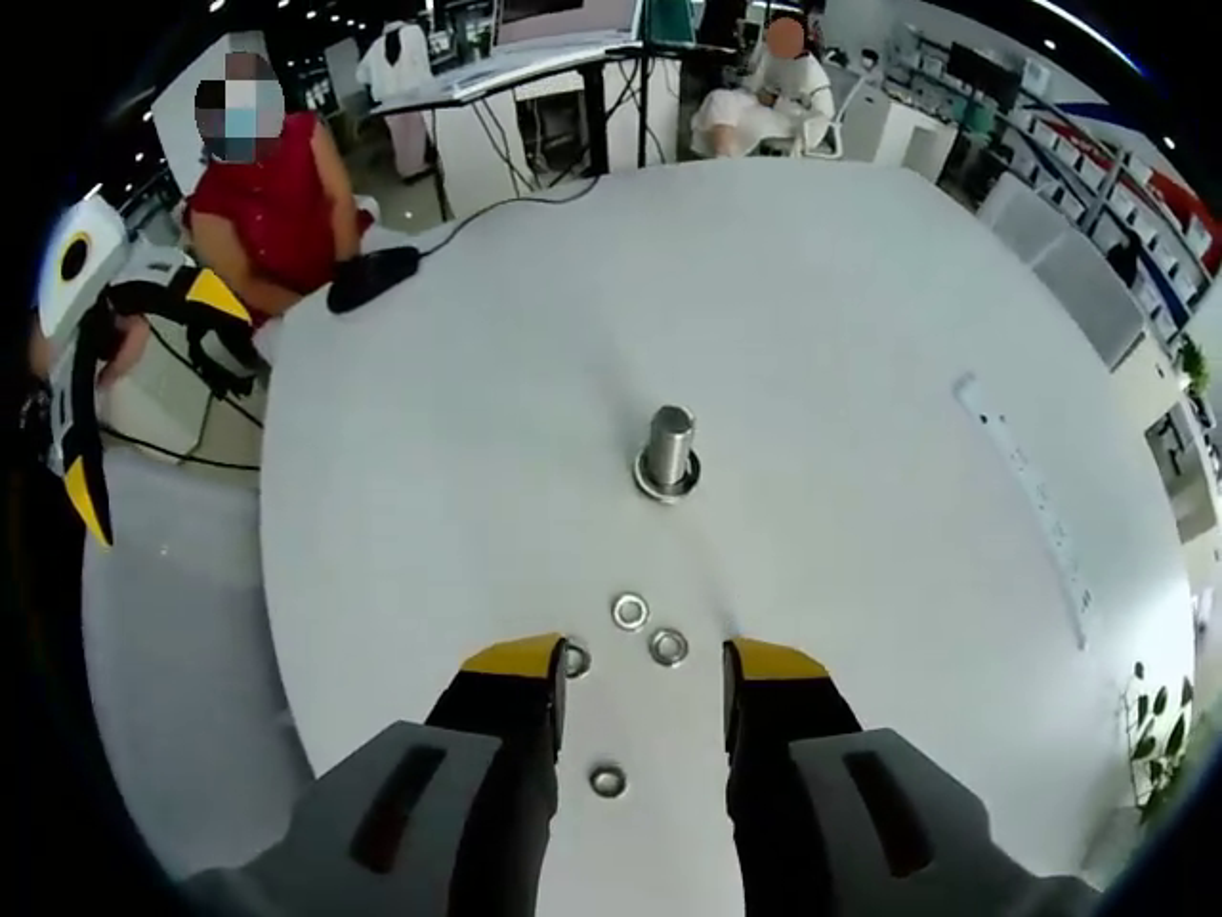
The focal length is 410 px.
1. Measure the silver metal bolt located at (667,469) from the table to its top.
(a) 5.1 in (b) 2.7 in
b
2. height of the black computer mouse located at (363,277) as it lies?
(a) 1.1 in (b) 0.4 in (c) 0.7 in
a
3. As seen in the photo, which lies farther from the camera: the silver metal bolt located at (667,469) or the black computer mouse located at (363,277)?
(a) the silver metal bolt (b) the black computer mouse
b
